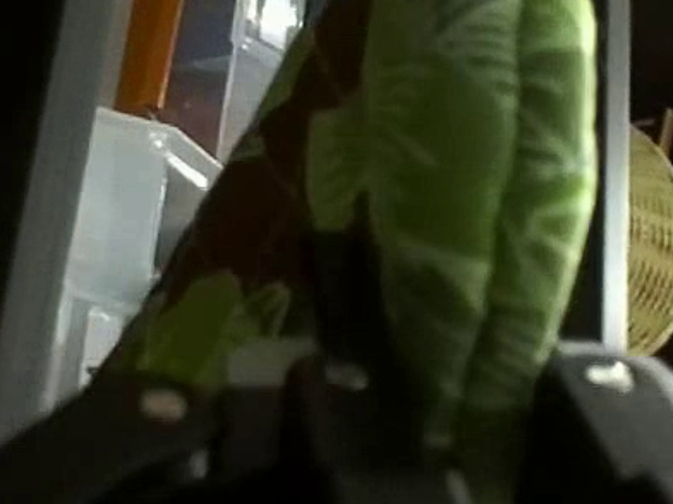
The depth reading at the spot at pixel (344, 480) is 0.104 m.
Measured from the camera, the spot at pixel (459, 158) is 0.131 m away.
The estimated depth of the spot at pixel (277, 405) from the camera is 0.131 m.
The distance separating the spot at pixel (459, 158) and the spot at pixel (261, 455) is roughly 0.036 m.
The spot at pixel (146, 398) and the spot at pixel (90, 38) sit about 0.385 m from each other.
